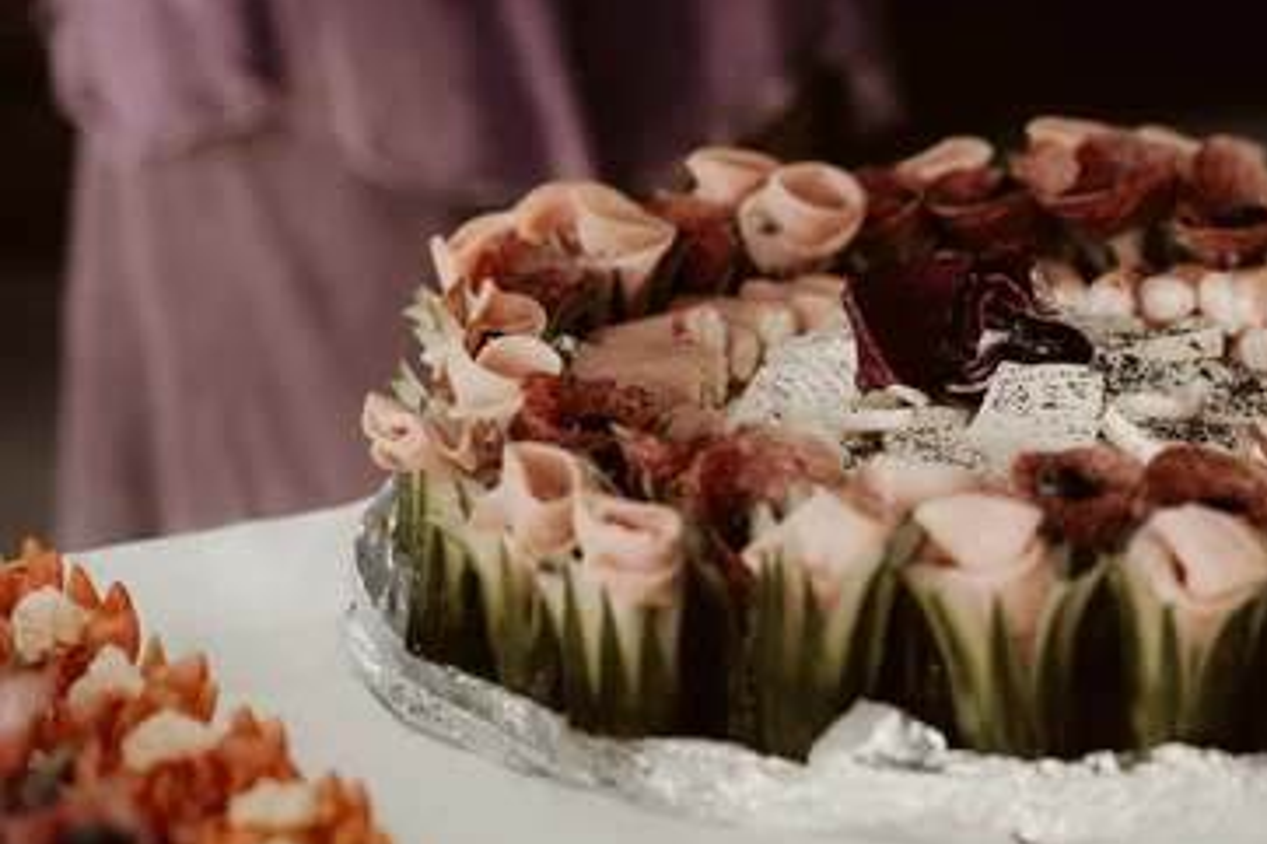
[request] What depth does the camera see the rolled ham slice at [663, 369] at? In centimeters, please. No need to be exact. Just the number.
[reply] 118
